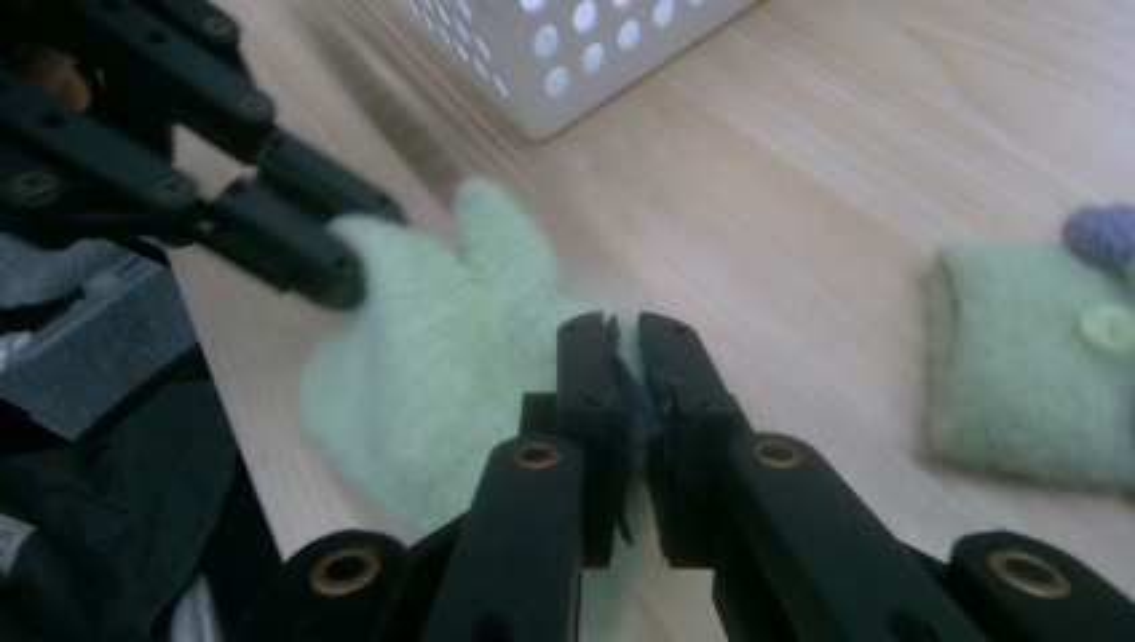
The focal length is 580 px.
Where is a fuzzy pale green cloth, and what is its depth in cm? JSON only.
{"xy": [1029, 394], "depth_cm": 12.0}
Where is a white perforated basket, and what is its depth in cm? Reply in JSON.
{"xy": [550, 52], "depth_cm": 18.2}
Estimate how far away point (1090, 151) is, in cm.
16.1
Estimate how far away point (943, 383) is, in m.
0.134
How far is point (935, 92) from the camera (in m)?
0.183
